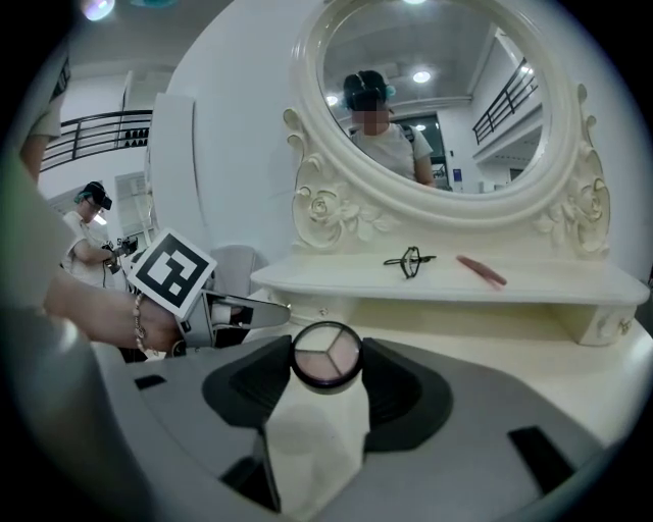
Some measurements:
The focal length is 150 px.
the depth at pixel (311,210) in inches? 11.3
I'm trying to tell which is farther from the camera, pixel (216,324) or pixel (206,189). pixel (206,189)
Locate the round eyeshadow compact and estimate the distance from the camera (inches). (328,353), 3.6 inches
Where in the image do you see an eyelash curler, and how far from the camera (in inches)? (410,262), 6.9 inches
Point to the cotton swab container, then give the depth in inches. not in this picture
